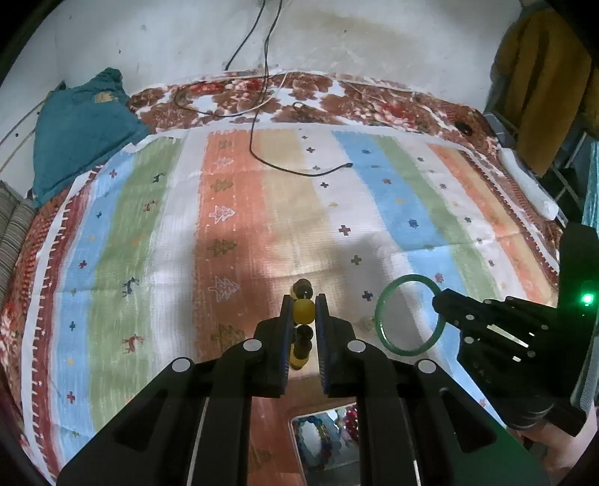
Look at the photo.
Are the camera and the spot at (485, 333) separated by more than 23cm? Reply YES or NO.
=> NO.
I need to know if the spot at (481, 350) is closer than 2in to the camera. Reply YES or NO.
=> NO.
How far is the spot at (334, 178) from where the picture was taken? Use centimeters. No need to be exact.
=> Approx. 44cm.
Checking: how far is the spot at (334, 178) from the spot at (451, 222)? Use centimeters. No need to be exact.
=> Approx. 27cm.
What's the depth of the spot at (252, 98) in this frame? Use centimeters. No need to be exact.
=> Approx. 60cm.
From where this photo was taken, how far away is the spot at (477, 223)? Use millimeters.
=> Approx. 436mm.
